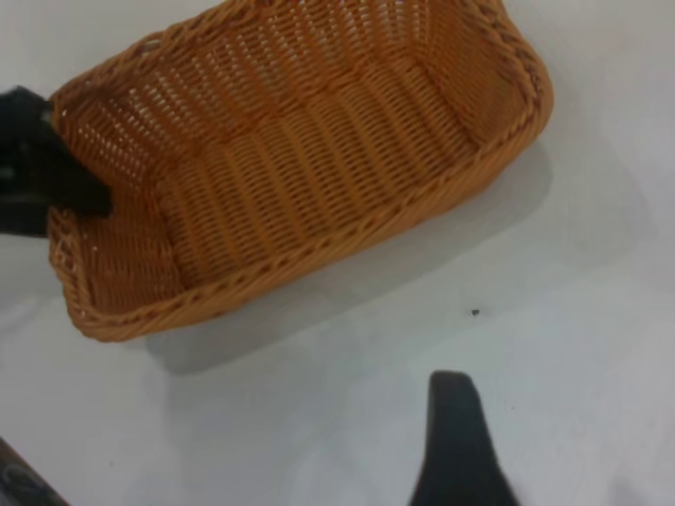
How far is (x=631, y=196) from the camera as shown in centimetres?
38.4

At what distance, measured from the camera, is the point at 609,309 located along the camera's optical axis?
362 millimetres

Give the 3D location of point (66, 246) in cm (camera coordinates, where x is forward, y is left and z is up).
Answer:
(36.0, 14.7, 0.7)

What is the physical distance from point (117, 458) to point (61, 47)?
36.9 cm

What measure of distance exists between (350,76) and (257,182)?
100mm

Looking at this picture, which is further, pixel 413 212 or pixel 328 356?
pixel 328 356

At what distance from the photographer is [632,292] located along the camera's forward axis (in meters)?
0.362

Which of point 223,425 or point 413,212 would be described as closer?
point 413,212

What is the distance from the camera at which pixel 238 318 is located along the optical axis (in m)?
0.421

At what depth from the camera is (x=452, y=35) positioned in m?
0.397

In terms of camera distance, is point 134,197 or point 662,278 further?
point 134,197

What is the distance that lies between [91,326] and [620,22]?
38.5cm

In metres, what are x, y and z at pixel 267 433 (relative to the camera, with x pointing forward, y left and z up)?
(0.385, 0.039, -0.105)

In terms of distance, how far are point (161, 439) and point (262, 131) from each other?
220 millimetres

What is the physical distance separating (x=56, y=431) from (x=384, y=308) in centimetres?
23.1

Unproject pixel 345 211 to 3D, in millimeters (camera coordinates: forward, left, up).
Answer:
(420, -9, 31)

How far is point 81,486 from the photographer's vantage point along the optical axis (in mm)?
406

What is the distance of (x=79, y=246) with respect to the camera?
1.186 feet

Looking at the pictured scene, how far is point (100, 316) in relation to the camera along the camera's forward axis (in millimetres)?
334

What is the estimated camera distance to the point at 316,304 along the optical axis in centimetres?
41.0

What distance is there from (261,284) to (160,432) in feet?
0.472
